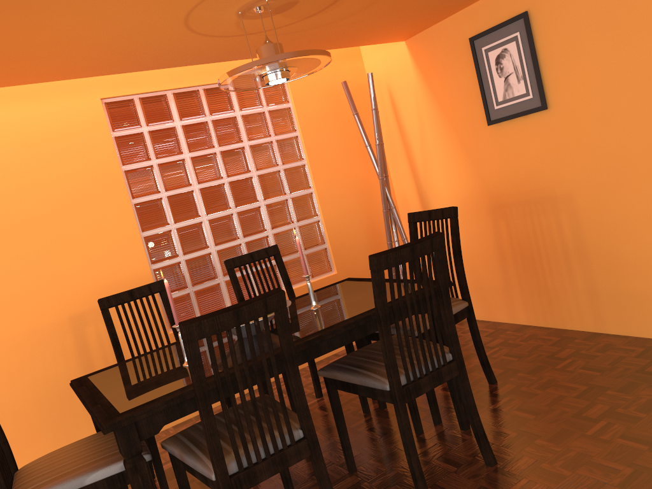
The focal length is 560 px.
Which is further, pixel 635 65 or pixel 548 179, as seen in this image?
pixel 548 179

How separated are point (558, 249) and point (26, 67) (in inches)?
97.2

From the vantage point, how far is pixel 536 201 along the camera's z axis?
9.33 feet

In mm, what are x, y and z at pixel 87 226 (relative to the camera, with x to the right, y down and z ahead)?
(-1173, -86, 2777)

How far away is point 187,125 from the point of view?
307cm

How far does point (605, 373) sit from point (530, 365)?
341 millimetres

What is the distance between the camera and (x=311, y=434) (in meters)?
1.55

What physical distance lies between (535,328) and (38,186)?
2615mm

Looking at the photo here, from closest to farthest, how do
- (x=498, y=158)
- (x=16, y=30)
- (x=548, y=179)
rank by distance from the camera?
(x=16, y=30) → (x=548, y=179) → (x=498, y=158)

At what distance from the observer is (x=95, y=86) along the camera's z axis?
9.25 feet

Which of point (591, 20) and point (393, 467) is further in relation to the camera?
point (591, 20)

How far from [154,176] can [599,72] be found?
2175 mm

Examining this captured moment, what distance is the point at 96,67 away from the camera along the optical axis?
2293 mm

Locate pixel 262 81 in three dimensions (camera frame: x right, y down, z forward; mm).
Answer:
(-243, -627, 2168)

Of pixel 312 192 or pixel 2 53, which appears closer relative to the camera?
pixel 2 53

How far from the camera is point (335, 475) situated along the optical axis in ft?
6.72

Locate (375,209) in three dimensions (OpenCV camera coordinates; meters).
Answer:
(0.33, -0.23, 3.68)

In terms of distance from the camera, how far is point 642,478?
63.3 inches

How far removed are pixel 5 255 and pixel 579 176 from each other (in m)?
2.67

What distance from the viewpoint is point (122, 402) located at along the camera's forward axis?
1.60 metres

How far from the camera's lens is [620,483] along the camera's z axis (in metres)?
1.61

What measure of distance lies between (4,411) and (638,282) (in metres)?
2.91

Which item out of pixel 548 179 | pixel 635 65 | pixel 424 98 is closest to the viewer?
pixel 635 65
